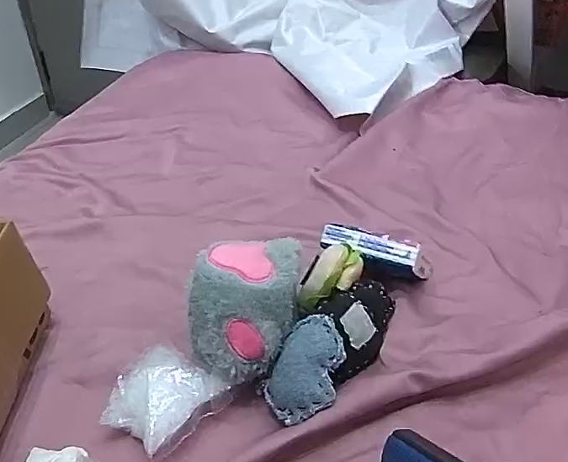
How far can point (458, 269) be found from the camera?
17.72 inches

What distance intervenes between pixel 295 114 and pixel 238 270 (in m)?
0.340

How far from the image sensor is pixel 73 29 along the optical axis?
160.8 centimetres

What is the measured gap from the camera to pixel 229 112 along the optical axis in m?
0.698

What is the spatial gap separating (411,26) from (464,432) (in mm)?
612

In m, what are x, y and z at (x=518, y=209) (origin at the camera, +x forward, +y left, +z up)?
(0.510, -0.201, 0.020)

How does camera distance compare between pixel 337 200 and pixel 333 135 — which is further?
pixel 333 135

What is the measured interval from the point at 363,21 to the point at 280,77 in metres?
0.171

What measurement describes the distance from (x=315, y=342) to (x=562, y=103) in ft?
1.500

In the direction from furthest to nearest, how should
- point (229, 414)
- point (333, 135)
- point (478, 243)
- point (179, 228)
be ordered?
1. point (333, 135)
2. point (179, 228)
3. point (478, 243)
4. point (229, 414)

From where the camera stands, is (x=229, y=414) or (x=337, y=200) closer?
(x=229, y=414)

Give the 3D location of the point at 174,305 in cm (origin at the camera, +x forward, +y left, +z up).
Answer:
(45.8, 8.0, -5.4)

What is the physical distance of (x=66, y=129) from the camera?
715 millimetres

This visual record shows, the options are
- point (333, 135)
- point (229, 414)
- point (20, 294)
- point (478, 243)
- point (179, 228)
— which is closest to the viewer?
point (229, 414)

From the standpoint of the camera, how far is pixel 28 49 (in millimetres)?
1705

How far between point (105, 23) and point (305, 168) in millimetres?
586

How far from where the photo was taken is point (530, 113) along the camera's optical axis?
625mm

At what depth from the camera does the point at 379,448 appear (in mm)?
337

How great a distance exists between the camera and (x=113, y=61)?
1022 mm

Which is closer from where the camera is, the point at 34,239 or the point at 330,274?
the point at 330,274

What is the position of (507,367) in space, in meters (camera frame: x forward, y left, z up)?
(0.366, -0.141, -0.081)

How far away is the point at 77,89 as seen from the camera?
1739 mm

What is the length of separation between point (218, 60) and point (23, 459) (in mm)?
596
